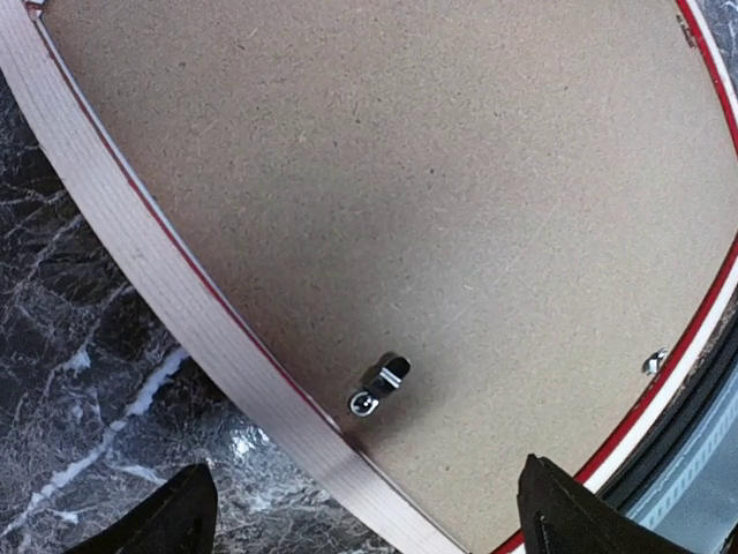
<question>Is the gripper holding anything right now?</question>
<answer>No, there's nothing held between the two black fingertips.</answer>
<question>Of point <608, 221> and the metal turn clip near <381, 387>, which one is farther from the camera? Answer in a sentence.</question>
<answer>Looking at the metal turn clip near <381, 387> and point <608, 221>, the one further back is point <608, 221>.</answer>
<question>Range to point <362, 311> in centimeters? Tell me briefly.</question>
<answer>Point <362, 311> has a depth from the camera of 11.8 cm.</answer>
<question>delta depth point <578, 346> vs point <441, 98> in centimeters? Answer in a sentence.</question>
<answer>The distance from the camera to point <578, 346> exceeds that to point <441, 98> by 3.0 cm.</answer>
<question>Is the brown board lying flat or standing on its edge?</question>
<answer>It's lying flat, with its broad brown face toward the camera.</answer>
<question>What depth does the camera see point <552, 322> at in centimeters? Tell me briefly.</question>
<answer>The image puts point <552, 322> at a depth of 14.0 cm.</answer>
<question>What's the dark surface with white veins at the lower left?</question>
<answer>A marble-look surface</answer>
